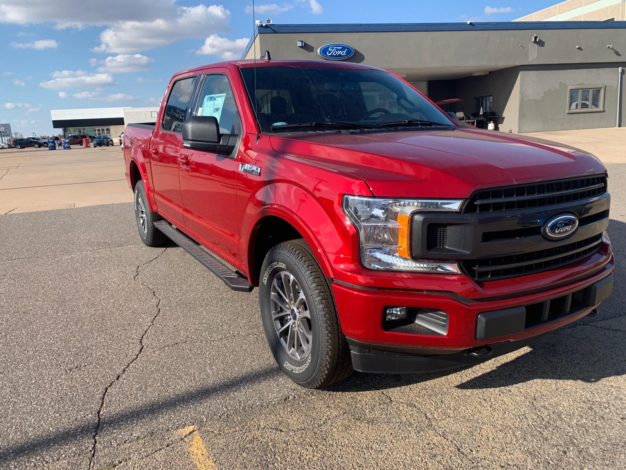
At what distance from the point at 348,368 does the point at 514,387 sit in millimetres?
1013

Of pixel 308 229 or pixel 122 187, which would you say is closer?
pixel 308 229

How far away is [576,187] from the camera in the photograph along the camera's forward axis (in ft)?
8.59

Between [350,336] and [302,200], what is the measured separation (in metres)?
0.75

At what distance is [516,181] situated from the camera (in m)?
2.36

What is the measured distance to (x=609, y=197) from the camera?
294 centimetres

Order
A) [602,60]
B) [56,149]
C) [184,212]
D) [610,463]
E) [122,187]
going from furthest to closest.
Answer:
1. [56,149]
2. [602,60]
3. [122,187]
4. [184,212]
5. [610,463]

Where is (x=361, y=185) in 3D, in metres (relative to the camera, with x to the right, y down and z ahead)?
(0.23, -0.23, 2.34)

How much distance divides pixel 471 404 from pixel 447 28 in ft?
83.5

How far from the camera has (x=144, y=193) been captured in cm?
595

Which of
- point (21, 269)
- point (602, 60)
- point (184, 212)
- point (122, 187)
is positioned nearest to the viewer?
point (184, 212)

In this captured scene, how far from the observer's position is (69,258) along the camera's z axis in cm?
591

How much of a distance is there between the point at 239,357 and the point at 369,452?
1.28 meters

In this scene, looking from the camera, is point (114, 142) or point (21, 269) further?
point (114, 142)

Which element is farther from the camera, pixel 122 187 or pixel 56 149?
pixel 56 149

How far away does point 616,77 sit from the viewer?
85.8 feet

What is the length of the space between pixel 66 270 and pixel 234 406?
3.50m

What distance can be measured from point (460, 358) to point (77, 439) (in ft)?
6.44

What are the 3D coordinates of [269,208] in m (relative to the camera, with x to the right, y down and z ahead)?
(-0.26, -0.16, 2.97)

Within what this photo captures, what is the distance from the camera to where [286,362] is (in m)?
3.01

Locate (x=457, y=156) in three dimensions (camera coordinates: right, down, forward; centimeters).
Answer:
(74, -40, 256)

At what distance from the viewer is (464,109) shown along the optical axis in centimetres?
3148

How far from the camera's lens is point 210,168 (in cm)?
381
